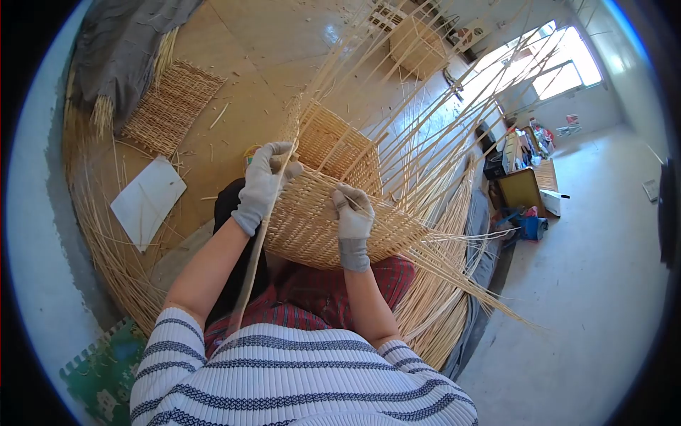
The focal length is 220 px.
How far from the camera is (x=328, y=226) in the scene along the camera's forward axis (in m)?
0.545

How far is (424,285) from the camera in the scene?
1.071 m

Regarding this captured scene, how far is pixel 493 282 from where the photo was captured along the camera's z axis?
5.426ft

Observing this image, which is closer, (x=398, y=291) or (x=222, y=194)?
(x=222, y=194)

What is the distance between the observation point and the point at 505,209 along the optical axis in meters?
1.970

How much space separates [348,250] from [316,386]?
26.8cm

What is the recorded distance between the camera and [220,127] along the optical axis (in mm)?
817

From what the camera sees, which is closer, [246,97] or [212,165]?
[212,165]

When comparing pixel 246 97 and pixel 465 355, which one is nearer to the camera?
pixel 246 97

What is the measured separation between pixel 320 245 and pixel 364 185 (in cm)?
37.1

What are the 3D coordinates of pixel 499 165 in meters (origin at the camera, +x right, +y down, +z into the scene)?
(1.601, -0.481, 1.758)

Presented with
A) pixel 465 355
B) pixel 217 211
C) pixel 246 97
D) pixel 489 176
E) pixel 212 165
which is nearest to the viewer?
pixel 217 211

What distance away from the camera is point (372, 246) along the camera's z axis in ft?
2.013

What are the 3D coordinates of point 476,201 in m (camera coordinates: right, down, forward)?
(1.202, -0.102, 1.682)

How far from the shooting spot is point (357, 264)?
409 millimetres

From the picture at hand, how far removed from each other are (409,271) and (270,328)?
455 millimetres

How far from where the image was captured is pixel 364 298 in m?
0.404

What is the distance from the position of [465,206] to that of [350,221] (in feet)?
4.544

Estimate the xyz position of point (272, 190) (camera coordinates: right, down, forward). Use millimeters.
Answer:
(-119, -39, 364)

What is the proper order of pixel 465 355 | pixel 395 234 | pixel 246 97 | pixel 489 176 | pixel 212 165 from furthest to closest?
pixel 489 176 > pixel 465 355 > pixel 246 97 > pixel 212 165 > pixel 395 234

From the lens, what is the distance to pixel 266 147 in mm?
375

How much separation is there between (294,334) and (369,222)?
0.248 meters

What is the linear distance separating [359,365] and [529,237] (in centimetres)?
236.8
